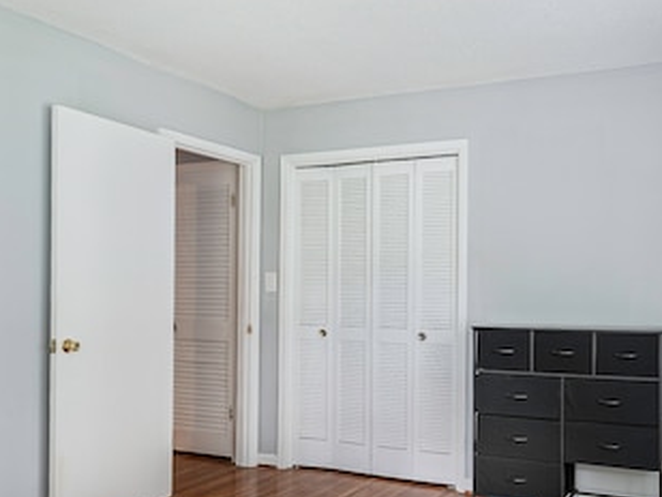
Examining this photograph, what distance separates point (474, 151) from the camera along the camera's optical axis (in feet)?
13.2

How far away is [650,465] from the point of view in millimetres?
2942

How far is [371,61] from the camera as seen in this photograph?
3.84 m

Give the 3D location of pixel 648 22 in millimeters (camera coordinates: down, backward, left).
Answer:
(-1086, -3041, -1535)

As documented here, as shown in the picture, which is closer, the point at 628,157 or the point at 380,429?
the point at 628,157

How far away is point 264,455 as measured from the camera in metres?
4.69

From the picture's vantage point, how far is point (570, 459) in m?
3.16

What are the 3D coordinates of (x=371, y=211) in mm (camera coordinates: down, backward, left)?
(-239, -4415, -300)

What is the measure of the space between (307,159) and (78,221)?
5.48 ft

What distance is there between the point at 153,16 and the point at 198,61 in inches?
24.0

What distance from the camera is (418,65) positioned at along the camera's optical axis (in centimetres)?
385

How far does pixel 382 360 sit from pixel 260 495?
3.77 feet

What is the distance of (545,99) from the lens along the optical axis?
3821 mm

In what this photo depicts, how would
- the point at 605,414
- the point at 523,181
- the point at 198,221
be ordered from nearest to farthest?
the point at 605,414 < the point at 523,181 < the point at 198,221

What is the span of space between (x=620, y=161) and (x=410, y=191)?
4.40 feet

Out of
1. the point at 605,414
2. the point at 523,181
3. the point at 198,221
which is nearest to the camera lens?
the point at 605,414

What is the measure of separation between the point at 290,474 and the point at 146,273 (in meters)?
1.68

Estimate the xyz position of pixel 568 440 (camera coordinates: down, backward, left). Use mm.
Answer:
(1022, -3184, -1271)

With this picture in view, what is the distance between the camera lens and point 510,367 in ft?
11.3

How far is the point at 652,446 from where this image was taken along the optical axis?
2.96m

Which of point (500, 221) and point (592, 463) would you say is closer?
point (592, 463)

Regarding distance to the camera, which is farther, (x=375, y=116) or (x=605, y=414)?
(x=375, y=116)

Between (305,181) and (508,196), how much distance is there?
1539 millimetres
